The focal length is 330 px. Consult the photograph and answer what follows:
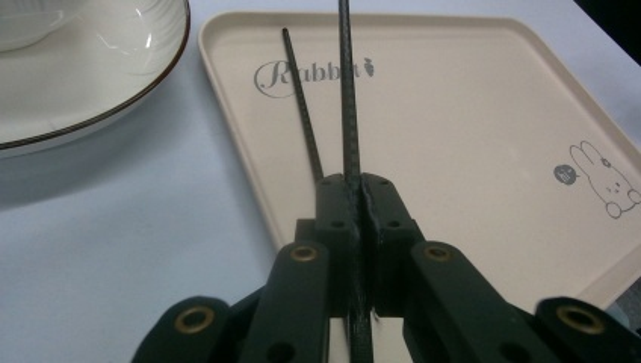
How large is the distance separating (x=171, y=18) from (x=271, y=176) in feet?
0.336

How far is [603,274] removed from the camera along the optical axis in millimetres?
235

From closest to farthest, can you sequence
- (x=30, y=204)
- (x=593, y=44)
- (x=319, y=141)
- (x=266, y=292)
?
(x=266, y=292) < (x=30, y=204) < (x=319, y=141) < (x=593, y=44)

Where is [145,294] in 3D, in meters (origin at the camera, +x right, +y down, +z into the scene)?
(-0.072, 0.047, 0.136)

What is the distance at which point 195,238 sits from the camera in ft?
0.505

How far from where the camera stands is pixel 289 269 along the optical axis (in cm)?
6.6

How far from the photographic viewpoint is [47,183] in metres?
0.142

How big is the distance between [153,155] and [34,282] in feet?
0.232

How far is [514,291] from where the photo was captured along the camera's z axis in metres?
0.201

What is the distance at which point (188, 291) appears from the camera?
0.142 metres

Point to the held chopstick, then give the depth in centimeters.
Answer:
[348,97], 13.2 centimeters

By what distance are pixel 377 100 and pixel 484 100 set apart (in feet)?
0.377

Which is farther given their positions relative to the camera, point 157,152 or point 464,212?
point 464,212

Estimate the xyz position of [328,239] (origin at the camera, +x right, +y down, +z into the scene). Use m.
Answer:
(0.002, 0.014, 0.078)

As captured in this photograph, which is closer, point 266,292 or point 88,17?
point 266,292

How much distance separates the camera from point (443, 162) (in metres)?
0.232

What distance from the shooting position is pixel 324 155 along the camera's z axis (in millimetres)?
199

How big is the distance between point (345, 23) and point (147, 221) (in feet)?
0.437
